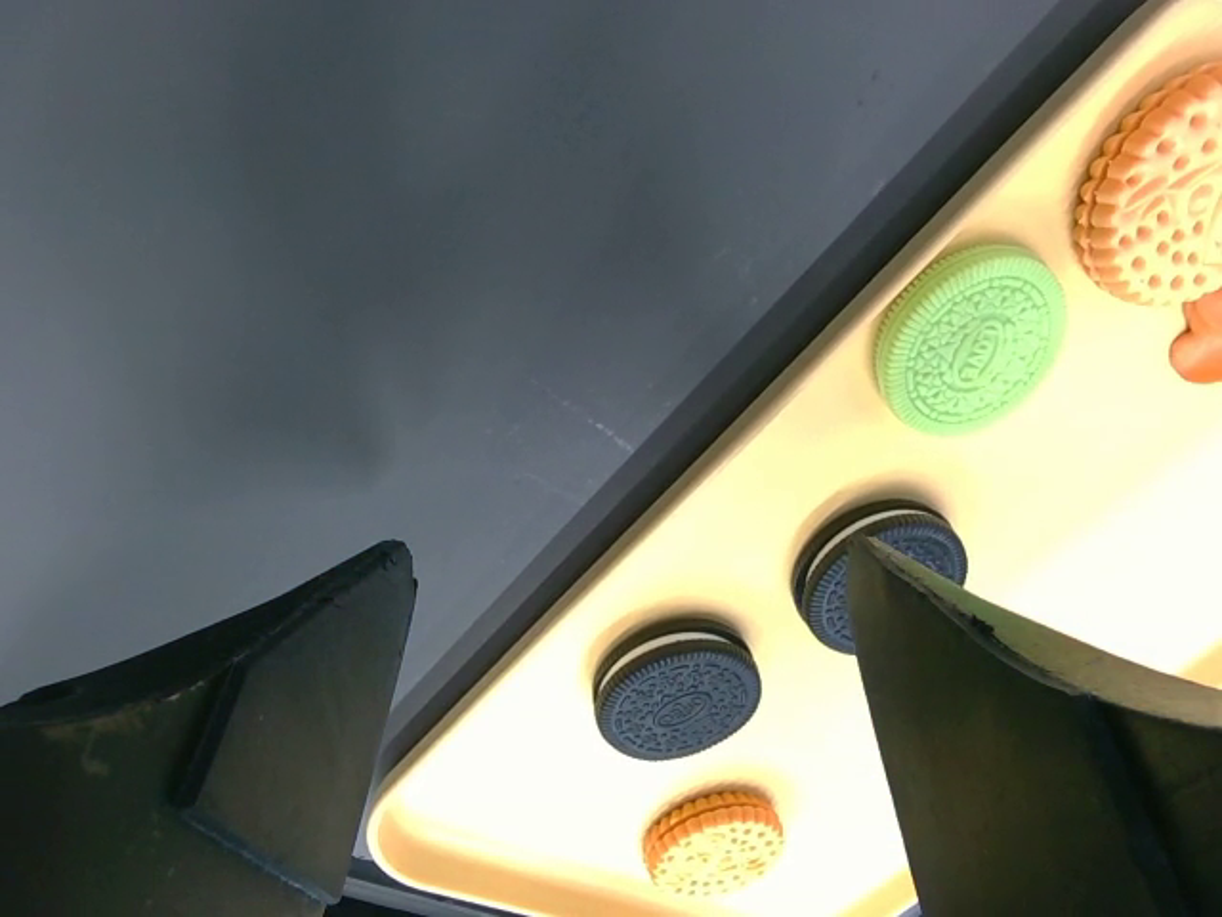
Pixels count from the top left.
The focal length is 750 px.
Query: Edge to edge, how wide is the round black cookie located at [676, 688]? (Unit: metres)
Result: 0.044
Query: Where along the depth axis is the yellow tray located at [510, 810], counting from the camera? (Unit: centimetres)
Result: 23.0
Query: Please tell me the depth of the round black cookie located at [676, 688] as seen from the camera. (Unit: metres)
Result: 0.197
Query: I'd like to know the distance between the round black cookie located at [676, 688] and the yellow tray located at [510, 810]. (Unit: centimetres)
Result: 7.6
